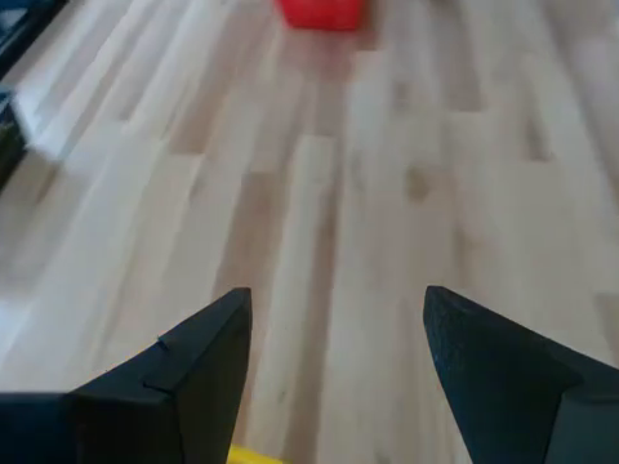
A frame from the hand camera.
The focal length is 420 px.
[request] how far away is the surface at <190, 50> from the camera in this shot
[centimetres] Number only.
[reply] 50.5
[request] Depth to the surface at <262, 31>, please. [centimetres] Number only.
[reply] 52.1
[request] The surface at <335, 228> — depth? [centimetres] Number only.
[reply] 33.9
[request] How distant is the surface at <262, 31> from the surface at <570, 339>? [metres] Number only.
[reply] 0.467
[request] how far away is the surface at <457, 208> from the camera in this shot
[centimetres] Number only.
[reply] 34.4
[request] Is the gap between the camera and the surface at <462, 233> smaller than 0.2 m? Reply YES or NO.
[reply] NO
